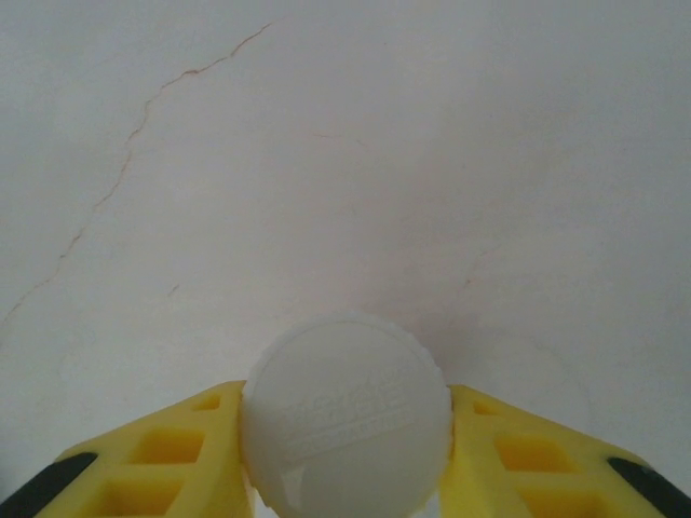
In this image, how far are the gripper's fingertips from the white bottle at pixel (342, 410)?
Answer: Approximately 0.013 m
